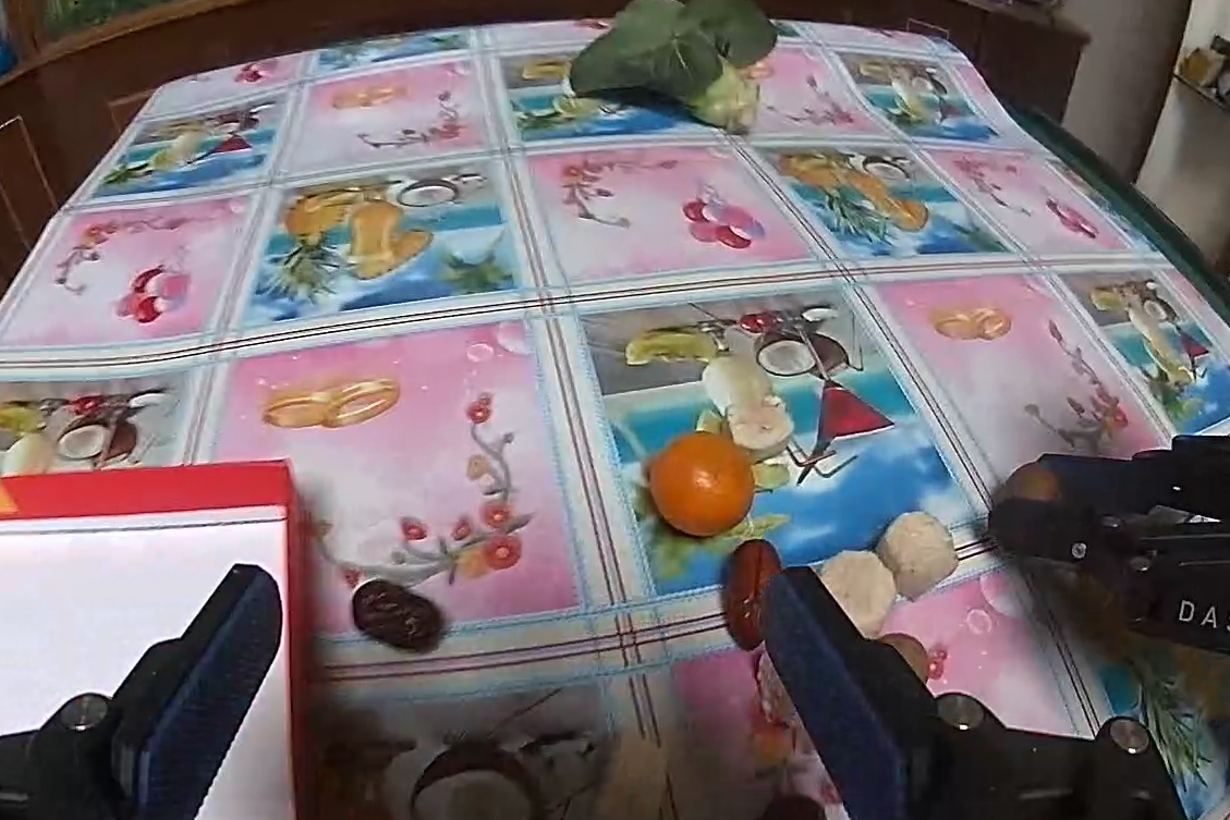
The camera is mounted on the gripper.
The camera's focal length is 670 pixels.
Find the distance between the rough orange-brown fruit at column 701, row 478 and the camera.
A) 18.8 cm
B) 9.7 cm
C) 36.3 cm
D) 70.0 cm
A
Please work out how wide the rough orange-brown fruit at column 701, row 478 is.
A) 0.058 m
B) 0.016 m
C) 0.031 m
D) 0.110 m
C
